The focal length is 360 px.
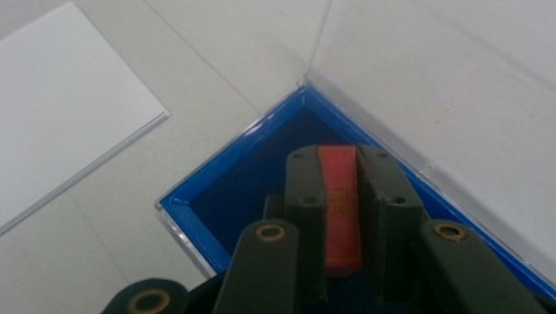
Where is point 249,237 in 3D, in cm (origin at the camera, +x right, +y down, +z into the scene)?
(-0.6, 1.6, 7.1)

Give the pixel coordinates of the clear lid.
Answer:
(484,99)

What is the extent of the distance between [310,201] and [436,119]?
113 millimetres

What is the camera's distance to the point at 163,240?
15.5 cm

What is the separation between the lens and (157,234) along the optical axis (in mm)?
157

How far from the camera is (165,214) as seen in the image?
14.6cm

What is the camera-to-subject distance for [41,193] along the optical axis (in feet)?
0.554

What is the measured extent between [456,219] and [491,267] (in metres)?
0.075

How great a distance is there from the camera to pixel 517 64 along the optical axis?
175 millimetres

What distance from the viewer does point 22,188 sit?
0.171 m

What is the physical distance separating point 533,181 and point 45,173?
0.222m

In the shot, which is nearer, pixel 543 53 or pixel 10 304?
pixel 10 304

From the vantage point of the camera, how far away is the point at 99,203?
0.166m

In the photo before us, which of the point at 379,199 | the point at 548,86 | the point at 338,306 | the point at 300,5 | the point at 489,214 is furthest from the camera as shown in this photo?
the point at 300,5

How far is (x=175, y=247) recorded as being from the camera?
153 millimetres

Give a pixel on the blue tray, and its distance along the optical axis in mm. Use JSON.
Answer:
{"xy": [229, 198], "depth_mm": 144}

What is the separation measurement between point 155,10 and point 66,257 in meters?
0.143

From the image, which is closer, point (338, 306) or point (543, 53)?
point (338, 306)

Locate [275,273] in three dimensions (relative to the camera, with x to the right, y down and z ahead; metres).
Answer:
(0.000, 0.020, 0.060)
